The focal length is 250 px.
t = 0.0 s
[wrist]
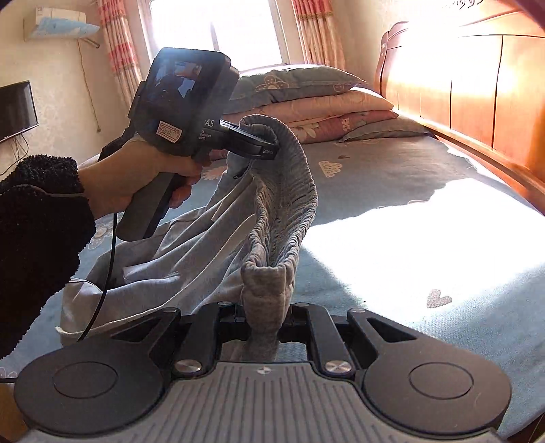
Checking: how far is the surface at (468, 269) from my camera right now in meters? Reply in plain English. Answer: The scene depth at the surface at (468, 269) is 0.30 m.
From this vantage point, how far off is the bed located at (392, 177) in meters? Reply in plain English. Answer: In this image, the depth of the bed located at (392, 177) is roughly 0.61 m.
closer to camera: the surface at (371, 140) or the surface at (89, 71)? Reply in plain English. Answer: Comparing how far the surface at (371, 140) and the surface at (89, 71) are from the camera, the nearer is the surface at (371, 140).
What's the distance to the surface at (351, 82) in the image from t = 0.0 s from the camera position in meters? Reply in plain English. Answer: The surface at (351, 82) in the image from t = 0.0 s is at a depth of 0.91 m.
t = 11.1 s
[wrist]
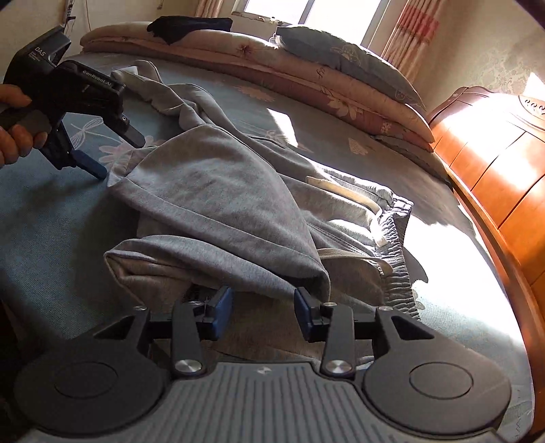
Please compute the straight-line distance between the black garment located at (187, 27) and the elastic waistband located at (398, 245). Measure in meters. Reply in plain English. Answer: The distance of the black garment located at (187, 27) from the elastic waistband located at (398, 245) is about 1.17 m.
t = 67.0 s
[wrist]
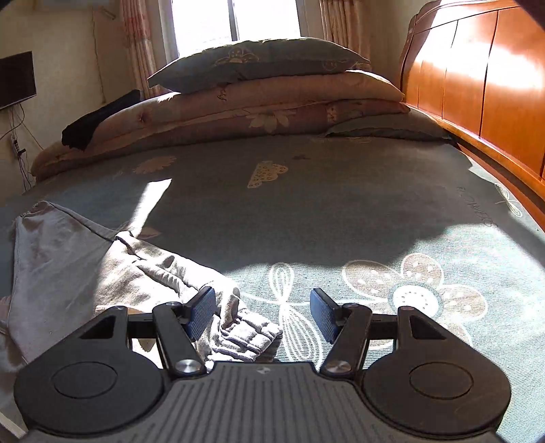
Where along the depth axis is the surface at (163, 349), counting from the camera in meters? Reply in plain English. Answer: The surface at (163, 349) appears at a camera distance of 0.06 m.
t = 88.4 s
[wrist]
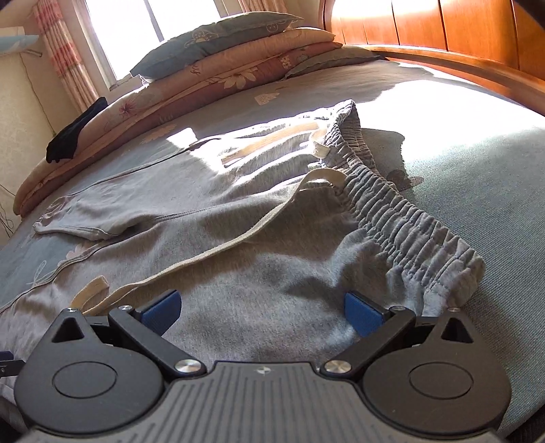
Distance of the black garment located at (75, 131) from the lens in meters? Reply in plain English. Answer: The estimated depth of the black garment located at (75, 131) from the camera is 0.86 m.
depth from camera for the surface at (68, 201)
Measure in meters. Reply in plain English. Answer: The distance from the camera to the surface at (68, 201) comes out to 0.62 m.
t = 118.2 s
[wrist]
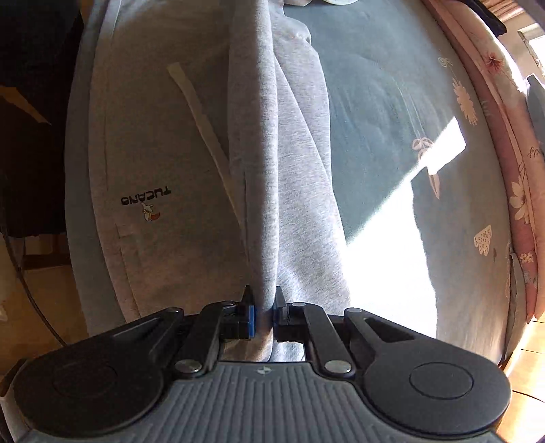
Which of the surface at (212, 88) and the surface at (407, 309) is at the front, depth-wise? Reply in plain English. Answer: Weighing the surface at (212, 88) against the surface at (407, 309) for camera distance, the nearer is the surface at (212, 88).
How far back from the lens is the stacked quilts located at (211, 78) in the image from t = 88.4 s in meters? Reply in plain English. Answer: The stacked quilts located at (211, 78) in the image from t = 88.4 s appears at a camera distance of 0.87 m.
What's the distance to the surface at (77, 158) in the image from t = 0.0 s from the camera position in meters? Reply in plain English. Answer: The camera is separated from the surface at (77, 158) in the image from t = 0.0 s by 1.90 m.
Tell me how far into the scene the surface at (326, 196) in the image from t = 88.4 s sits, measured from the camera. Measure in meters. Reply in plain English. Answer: In camera coordinates, the surface at (326, 196) in the image from t = 88.4 s has a depth of 0.21 m.
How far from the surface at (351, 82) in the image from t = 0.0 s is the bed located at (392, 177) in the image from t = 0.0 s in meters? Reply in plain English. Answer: Measured point to point, the bed located at (392, 177) in the image from t = 0.0 s and the surface at (351, 82) in the image from t = 0.0 s are 0.59 m apart.
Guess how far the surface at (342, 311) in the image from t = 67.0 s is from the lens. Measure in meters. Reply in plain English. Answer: The surface at (342, 311) in the image from t = 67.0 s lies at roughly 0.09 m from the camera.
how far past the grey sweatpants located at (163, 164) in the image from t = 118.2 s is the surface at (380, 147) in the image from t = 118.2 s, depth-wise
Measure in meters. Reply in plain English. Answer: How much farther the surface at (380, 147) in the image from t = 118.2 s is than the grey sweatpants located at (163, 164) in the image from t = 118.2 s from the camera: 0.09 m.
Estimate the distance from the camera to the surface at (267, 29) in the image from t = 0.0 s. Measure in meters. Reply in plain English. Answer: By my estimate, the surface at (267, 29) in the image from t = 0.0 s is 1.97 m from the camera.
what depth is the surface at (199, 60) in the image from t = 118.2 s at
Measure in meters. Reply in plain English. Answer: The surface at (199, 60) in the image from t = 118.2 s sits 0.21 m from the camera.
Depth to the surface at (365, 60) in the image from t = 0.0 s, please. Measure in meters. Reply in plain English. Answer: From where the picture was taken, the surface at (365, 60) in the image from t = 0.0 s is about 1.78 m away.
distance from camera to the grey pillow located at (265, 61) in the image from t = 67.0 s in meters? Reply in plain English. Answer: From where the picture was taken, the grey pillow located at (265, 61) in the image from t = 67.0 s is about 0.67 m away.
